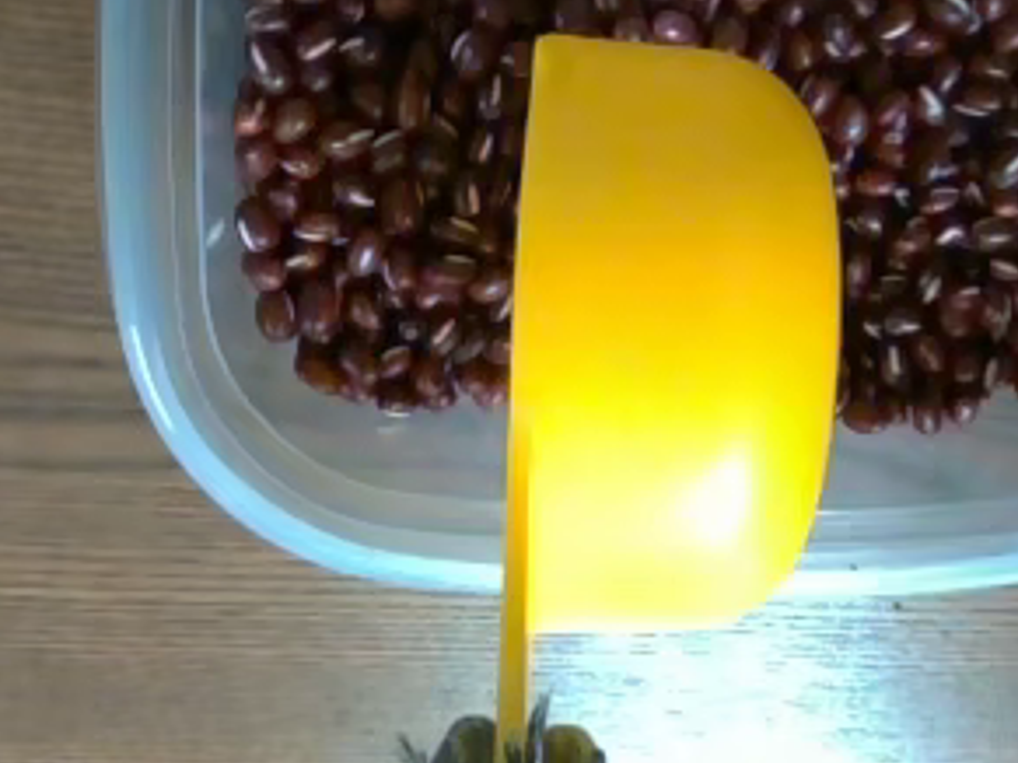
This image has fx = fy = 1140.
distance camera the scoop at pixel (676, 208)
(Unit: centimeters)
10cm

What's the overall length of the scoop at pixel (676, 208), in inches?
2in

